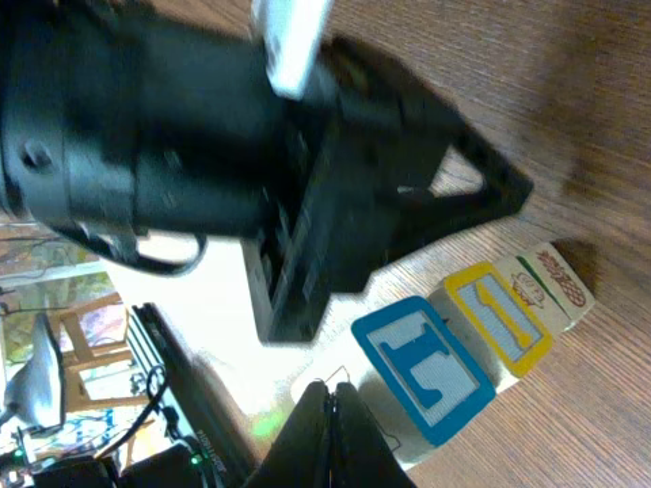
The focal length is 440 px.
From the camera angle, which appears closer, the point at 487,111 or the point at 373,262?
the point at 373,262

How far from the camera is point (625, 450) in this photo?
166mm

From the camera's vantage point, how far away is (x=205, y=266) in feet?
1.295

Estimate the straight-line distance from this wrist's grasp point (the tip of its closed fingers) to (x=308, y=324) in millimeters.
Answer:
21

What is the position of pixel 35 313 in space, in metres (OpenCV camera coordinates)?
(-1.173, 0.284, 1.786)

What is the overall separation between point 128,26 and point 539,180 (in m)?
0.154

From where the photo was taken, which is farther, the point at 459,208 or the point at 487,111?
the point at 487,111

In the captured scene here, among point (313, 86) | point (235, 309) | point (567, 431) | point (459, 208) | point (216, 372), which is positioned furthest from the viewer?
point (216, 372)

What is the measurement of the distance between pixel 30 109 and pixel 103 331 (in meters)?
1.748

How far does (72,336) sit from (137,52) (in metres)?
1.740

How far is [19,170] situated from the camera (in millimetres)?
91

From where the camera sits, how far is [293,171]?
0.328 ft

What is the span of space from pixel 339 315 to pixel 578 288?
143 mm

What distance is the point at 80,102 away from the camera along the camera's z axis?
0.091 metres

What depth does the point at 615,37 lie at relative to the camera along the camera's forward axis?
0.151m

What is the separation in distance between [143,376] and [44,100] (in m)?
0.455

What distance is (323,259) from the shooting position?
98mm

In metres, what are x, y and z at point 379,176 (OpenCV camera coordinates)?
(0.011, -0.014, 0.092)

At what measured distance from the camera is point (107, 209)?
0.334 ft

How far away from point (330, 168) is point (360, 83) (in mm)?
18

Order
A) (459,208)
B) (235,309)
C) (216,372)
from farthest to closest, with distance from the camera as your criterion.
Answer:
(216,372) → (235,309) → (459,208)

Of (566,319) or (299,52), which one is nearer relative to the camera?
(299,52)

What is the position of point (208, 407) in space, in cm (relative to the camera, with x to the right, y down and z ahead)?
(-11.3, 15.7, 42.4)

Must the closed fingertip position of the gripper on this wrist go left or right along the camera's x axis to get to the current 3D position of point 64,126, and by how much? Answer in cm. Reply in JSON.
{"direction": "left", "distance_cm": 5.5}

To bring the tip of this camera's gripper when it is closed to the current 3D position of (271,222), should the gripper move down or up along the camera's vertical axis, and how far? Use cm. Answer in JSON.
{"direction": "up", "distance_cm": 4.0}

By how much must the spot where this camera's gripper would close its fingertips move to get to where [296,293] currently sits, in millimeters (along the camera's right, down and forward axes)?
(-8, -23, 7)

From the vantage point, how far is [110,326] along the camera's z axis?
5.393 feet
